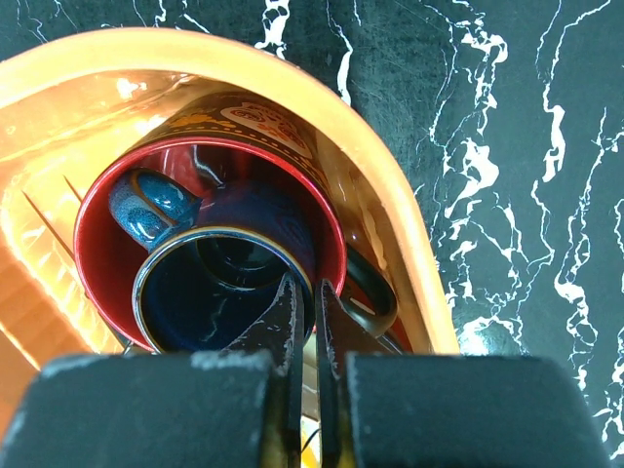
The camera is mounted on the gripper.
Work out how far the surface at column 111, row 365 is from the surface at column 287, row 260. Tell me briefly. The distance is about 9.5 centimetres.
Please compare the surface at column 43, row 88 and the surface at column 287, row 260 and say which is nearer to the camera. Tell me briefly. The surface at column 43, row 88 is nearer.
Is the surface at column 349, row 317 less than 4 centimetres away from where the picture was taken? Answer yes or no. No.
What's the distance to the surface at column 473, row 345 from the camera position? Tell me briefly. That's 34.0 centimetres.
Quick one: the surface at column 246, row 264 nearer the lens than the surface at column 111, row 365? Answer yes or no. No.
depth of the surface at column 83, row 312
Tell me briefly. Its depth is about 29.7 centimetres.
